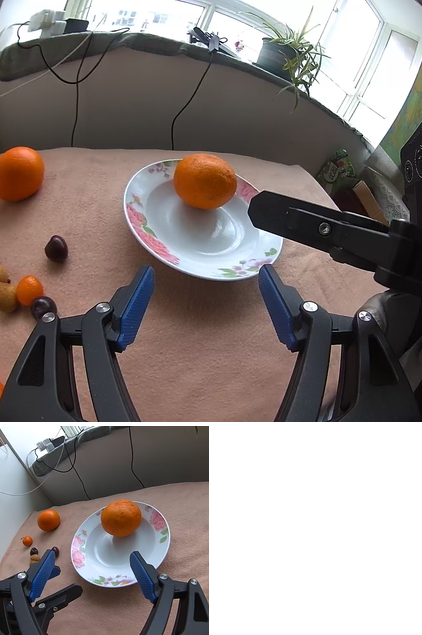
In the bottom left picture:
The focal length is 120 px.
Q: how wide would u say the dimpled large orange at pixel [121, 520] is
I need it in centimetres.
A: 7.0 centimetres
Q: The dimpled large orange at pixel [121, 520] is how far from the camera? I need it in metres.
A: 0.179 metres
